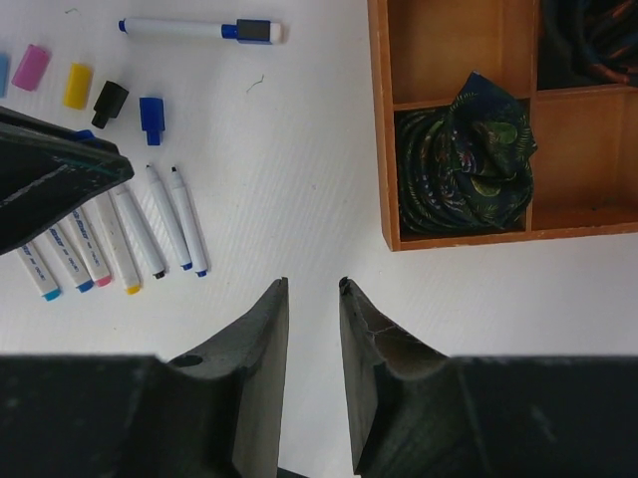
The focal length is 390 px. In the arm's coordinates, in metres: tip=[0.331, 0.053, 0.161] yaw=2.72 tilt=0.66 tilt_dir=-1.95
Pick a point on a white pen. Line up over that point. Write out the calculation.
White pen: pixel (162, 203)
Going straight down, the gripper lands at: (322, 216)
Offset right in the picture ≈ -0.121 m
Offset up in the picture ≈ 0.011 m
Picture right, in the arm's axes = (cos(yaw), sin(yaw)) = (cos(2.72), sin(2.72)) = (-0.912, 0.409)
Picture up, in the arm's axes = (-sin(yaw), cos(yaw)) = (-0.409, -0.912)
Move = offset right × picture right + offset up × picture up = -0.121 × (-0.912, 0.409) + 0.011 × (-0.409, -0.912) = (0.106, -0.060) m
Goal = tip + move = (0.331, 0.053) + (0.106, -0.060) = (0.437, -0.007) m
Length of the move = √(0.106² + (-0.060)²) = 0.122 m
Lined up already (within 0.02 m)? 0.122 ≥ 0.02, so no
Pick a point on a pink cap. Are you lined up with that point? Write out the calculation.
Pink cap: pixel (32, 69)
Going straight down, the gripper lands at: (322, 216)
Offset right in the picture ≈ -0.206 m
Offset up in the picture ≈ 0.107 m
Picture right, in the arm's axes = (cos(yaw), sin(yaw)) = (cos(2.72), sin(2.72)) = (-0.912, 0.409)
Picture up, in the arm's axes = (-sin(yaw), cos(yaw)) = (-0.409, -0.912)
Move = offset right × picture right + offset up × picture up = -0.206 × (-0.912, 0.409) + 0.107 × (-0.409, -0.912) = (0.144, -0.182) m
Goal = tip + move = (0.331, 0.053) + (0.144, -0.182) = (0.475, -0.129) m
Length of the move = √(0.144² + (-0.182)²) = 0.232 m
Lined up (within 0.02 m)? 0.232 ≥ 0.02, so no
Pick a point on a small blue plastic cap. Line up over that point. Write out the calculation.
Small blue plastic cap: pixel (54, 294)
Going straight down, the gripper lands at: (322, 216)
Offset right in the picture ≈ -0.220 m
Offset up in the picture ≈ -0.064 m
Picture right, in the arm's axes = (cos(yaw), sin(yaw)) = (cos(2.72), sin(2.72)) = (-0.912, 0.409)
Picture up, in the arm's axes = (-sin(yaw), cos(yaw)) = (-0.409, -0.912)
Move = offset right × picture right + offset up × picture up = -0.220 × (-0.912, 0.409) + (-0.064) × (-0.409, -0.912) = (0.227, -0.032) m
Goal = tip + move = (0.331, 0.053) + (0.227, -0.032) = (0.558, 0.021) m
Length of the move = √(0.227² + (-0.032)²) = 0.229 m
Lined up already (within 0.02 m)? 0.229 ≥ 0.02, so no
